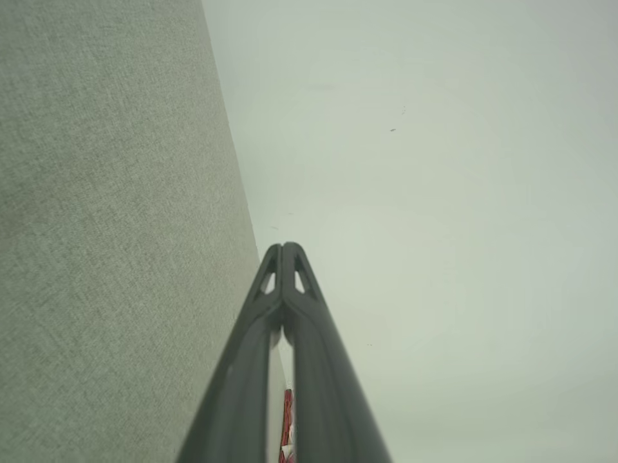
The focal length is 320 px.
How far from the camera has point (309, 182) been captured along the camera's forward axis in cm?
49.0

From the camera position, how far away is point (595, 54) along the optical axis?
1.417 feet

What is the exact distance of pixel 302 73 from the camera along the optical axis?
0.42 meters

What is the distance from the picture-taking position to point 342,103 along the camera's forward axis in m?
0.44

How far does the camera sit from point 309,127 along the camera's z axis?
447 mm

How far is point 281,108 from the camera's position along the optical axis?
43.8cm
